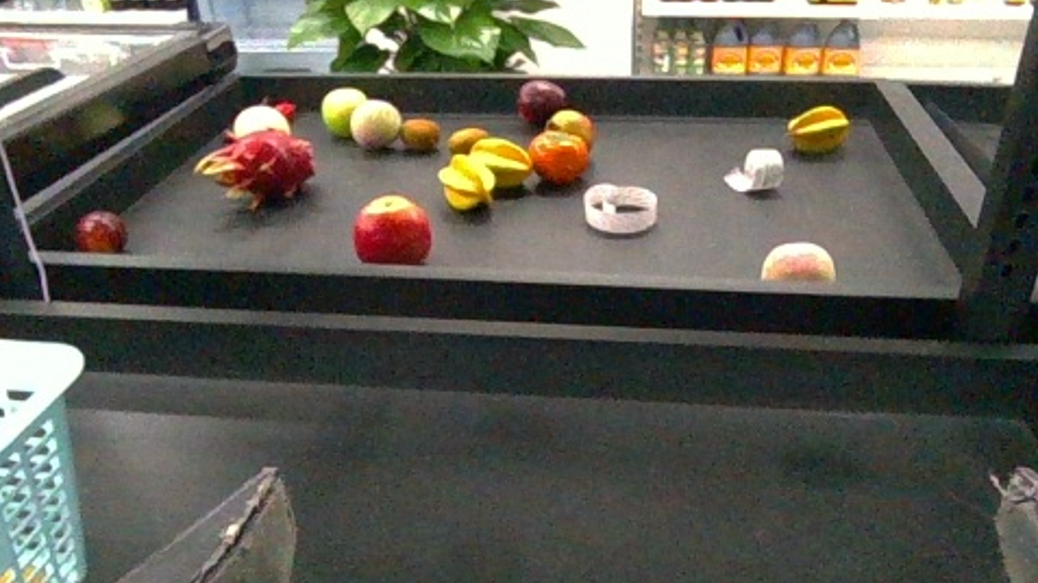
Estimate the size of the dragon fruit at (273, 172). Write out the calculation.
Physical size ≈ 11.6 cm
Endpoints: (230, 141), (297, 190)
Apparent size = √((297 - 230)² + (190 - 141)²) = 83 px
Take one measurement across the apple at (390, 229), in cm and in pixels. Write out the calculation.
Physical size ≈ 9.4 cm
Endpoints: (353, 229), (429, 229)
Apparent size = 429 - 353 = 76 px
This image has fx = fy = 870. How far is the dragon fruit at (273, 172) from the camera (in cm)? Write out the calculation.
Depth = focal length × physical size / apparent size = 870 × 11.6 / 83 = 121.6 cm
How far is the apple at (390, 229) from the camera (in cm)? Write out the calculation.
Depth = focal length × physical size / apparent size = 870 × 9.4 / 76 = 107.6 cm
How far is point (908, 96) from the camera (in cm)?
142.7
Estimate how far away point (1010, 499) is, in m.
0.097
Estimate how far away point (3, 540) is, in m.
0.535
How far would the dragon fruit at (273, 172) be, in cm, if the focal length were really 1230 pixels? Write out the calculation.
Depth = focal length × physical size / apparent size = 1230 × 11.6 / 83 = 171.9 cm
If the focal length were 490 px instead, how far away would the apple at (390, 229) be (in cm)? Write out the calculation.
Depth = focal length × physical size / apparent size = 490 × 9.4 / 76 = 60.6 cm
